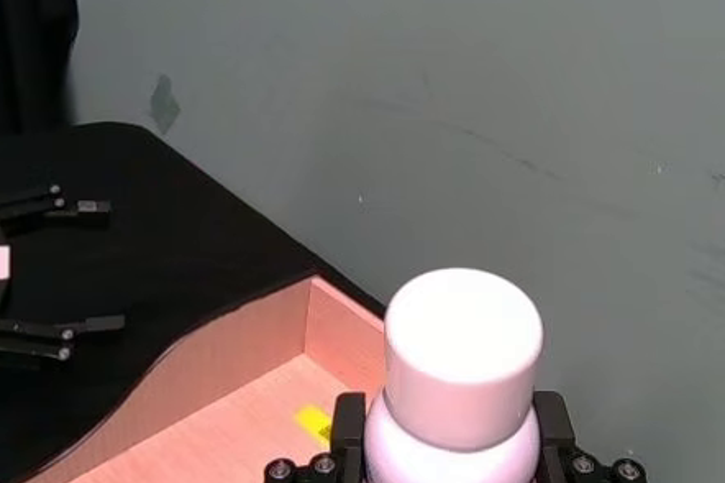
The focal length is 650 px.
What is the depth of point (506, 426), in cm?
13.2
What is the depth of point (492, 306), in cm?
13.7
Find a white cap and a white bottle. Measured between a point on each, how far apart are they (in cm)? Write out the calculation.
White cap: at (465, 332), depth ≈ 13.1 cm
White bottle: at (450, 427), depth ≈ 12.8 cm
Difference in the image plane ≈ 1.9 cm
Depth difference = 13.1 − 12.8 = 0.3 cm
Total distance = √(difference in the image plane² + depth difference²) = √(1.9² + 0.3²) = 1.9 cm
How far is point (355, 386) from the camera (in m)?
0.357
